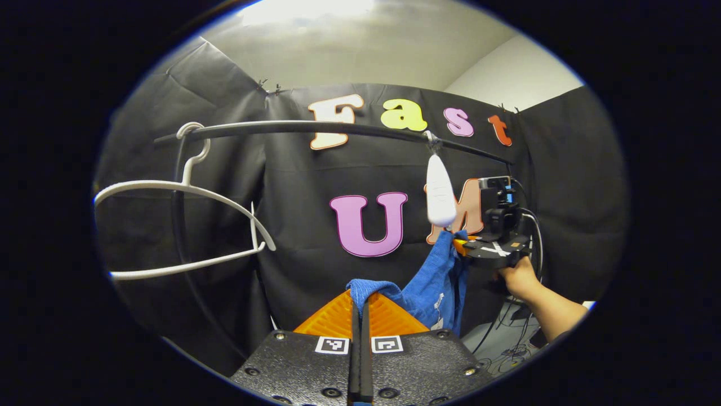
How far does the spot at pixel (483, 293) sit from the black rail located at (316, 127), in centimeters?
It's about 102.3 centimeters.
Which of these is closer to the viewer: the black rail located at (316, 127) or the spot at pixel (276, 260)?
That would be the black rail located at (316, 127).
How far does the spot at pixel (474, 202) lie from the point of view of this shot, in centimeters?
Around 70.3 centimeters.
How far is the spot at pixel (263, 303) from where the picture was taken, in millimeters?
Approximately 553 millimeters.
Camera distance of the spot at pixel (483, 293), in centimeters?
Approximately 64.5 centimeters.
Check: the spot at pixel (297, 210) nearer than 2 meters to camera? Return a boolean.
true
